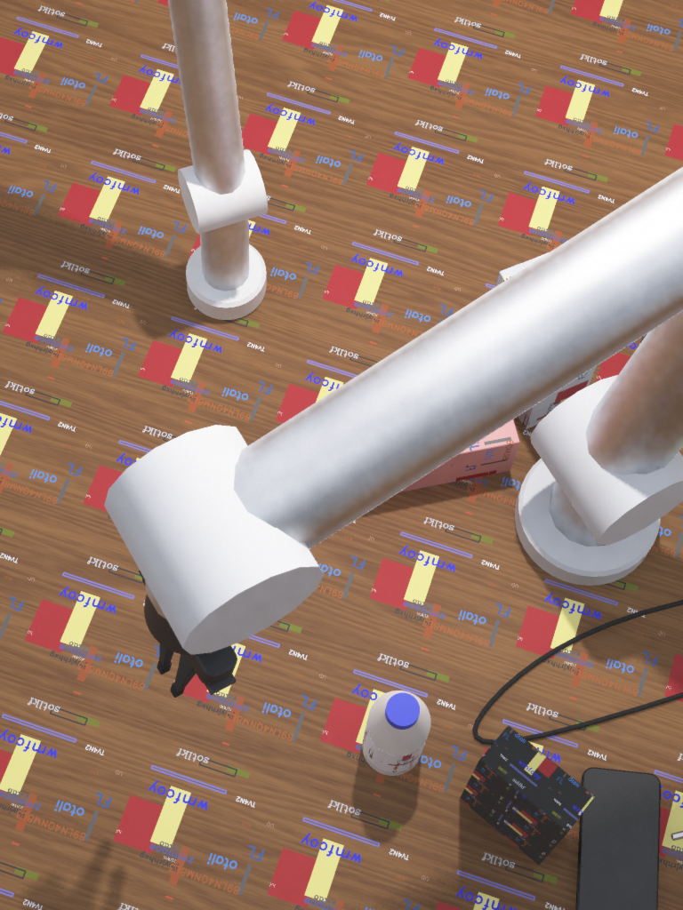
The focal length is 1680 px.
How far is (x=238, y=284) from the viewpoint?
174.6 cm

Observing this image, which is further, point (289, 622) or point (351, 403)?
point (289, 622)

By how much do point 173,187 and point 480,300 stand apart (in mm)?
773

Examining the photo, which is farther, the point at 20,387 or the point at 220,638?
the point at 20,387

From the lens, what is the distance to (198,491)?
1.116m

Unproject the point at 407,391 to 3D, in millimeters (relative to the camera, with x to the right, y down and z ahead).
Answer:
(44, -42, 1116)

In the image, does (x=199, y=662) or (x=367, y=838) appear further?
(x=367, y=838)

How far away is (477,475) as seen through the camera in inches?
67.35

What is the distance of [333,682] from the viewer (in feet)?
5.325

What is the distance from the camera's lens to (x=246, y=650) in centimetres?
163.2

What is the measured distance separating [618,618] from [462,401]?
0.609m

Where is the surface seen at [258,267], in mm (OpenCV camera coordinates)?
(-87, -197, 1761)

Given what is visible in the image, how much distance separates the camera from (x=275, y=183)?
1.844 m

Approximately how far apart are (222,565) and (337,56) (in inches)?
38.41

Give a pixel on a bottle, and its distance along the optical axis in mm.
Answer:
[396,732], 1488 mm

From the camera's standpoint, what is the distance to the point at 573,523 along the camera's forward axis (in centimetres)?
162.0

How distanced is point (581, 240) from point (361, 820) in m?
0.672

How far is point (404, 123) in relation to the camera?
1.882 m
